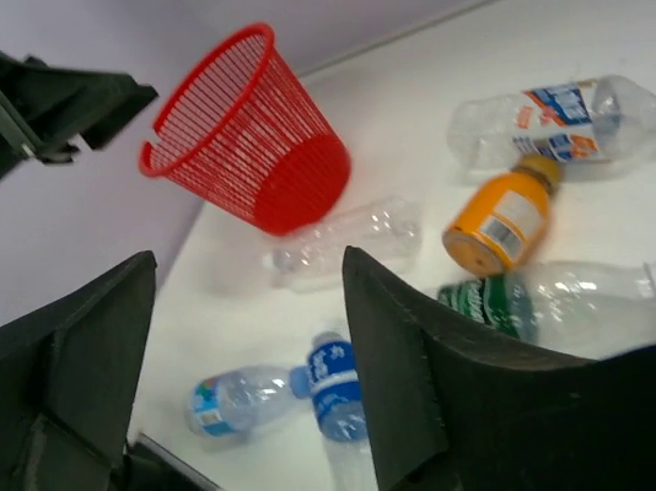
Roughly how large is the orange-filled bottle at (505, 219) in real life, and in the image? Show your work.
Actual size ≈ 12.6 cm
Opposite edges: (466, 268), (553, 160)
Apparent size = sqrt((553 - 466)^2 + (268 - 160)^2) = 139 px
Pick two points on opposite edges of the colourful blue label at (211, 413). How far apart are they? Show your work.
Actual size ≈ 5.5 cm
Opposite edges: (203, 382), (217, 434)
Apparent size = sqrt((217 - 203)^2 + (434 - 382)^2) = 54 px
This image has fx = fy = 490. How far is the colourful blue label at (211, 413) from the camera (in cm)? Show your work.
Distance from the camera = focal length * actual size / apparent size = 490 * 5.5 / 54 = 49.9 cm
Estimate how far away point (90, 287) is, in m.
0.11
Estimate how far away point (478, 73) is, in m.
0.61
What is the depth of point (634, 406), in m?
0.04
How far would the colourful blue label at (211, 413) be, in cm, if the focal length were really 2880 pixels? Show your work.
Distance from the camera = focal length * actual size / apparent size = 2880 * 5.5 / 54 = 293.3 cm
